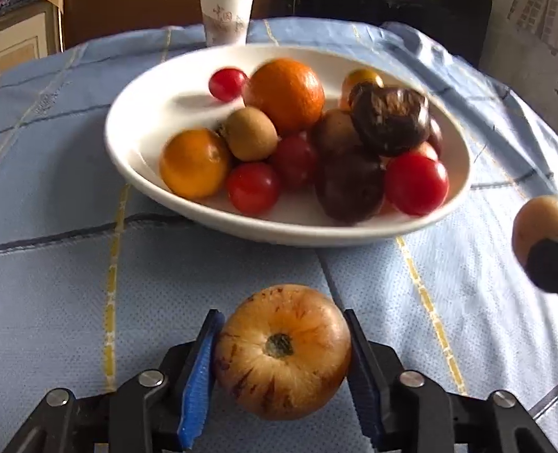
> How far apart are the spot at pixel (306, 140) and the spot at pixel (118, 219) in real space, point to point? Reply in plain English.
Around 12 centimeters.
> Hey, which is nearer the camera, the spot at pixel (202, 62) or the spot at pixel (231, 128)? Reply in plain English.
Should be the spot at pixel (231, 128).
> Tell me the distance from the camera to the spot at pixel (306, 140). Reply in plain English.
The camera is 17 centimeters from the spot at pixel (306, 140).
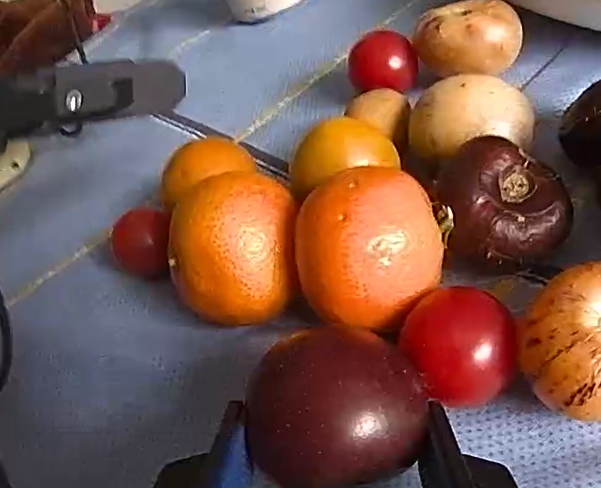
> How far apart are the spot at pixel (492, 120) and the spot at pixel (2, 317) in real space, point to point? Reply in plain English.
Around 21 centimeters.
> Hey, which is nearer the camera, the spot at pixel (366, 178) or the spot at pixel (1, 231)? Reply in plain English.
Should be the spot at pixel (366, 178).
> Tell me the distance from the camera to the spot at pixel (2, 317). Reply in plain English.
The camera is 22 centimeters from the spot at pixel (2, 317).
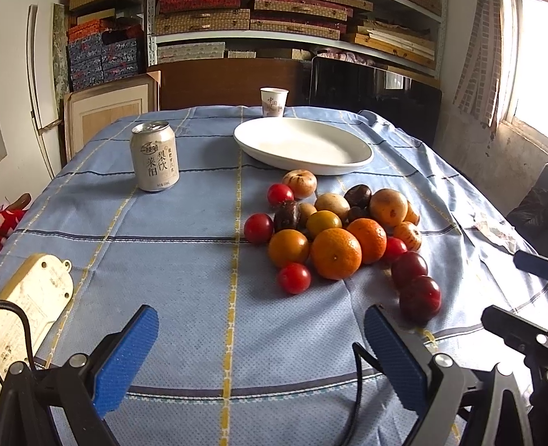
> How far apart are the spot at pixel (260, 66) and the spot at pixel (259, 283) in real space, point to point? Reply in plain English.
Around 139 centimeters.
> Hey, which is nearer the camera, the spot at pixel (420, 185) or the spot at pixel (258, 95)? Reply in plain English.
Should be the spot at pixel (420, 185).
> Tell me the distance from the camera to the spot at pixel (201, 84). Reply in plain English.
The camera is 124 centimeters from the spot at pixel (201, 84).
